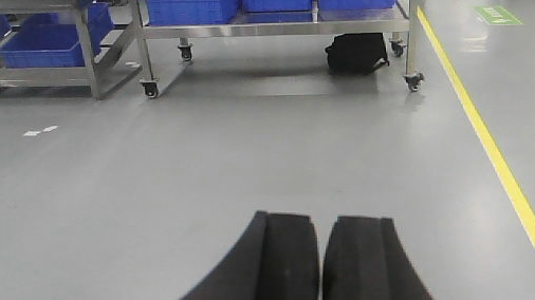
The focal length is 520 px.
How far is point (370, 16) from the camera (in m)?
2.821
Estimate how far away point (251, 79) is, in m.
3.022
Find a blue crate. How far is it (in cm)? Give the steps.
Location: (195, 1)
Edges: (146, 3), (238, 0)
Size in the image = √((238 - 146)² + (3 - 0)²) = 92 px
Physical size ≈ 49.9 cm
Depth = focal length × physical size / size in the image = 520 × 49.9 / 92 = 282.0 cm
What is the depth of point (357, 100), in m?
2.688
